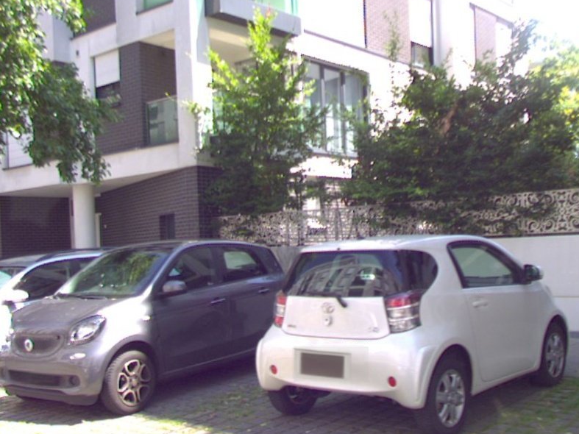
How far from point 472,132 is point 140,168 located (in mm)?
7868

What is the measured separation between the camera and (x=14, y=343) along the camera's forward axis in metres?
6.78

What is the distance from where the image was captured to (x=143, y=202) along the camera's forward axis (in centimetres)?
1768

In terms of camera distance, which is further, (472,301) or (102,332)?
(102,332)

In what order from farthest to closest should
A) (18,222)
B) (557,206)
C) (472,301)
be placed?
(18,222), (557,206), (472,301)

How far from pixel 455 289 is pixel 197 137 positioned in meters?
10.4

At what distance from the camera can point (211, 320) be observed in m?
7.51

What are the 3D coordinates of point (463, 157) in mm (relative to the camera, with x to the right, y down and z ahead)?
(2702, -885, 11437)

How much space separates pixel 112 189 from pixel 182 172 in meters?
4.51

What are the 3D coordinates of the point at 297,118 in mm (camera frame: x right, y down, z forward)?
(154, -1871, 14466)

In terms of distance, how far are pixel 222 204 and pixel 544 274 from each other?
9.26 m

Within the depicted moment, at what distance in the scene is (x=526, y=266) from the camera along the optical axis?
6231 millimetres

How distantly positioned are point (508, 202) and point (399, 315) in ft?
21.9

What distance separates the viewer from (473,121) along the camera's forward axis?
11471mm

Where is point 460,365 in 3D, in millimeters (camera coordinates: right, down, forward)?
(1260, 1067, 5328)

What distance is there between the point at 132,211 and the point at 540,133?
429 inches

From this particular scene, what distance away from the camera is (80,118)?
10.4 m

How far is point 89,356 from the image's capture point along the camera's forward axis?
6393 mm

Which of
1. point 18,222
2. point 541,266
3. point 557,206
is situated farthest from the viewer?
point 18,222

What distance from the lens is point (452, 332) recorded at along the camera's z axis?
527 cm

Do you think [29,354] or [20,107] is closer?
[29,354]

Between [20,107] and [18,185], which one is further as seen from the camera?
[18,185]

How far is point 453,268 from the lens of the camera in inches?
220
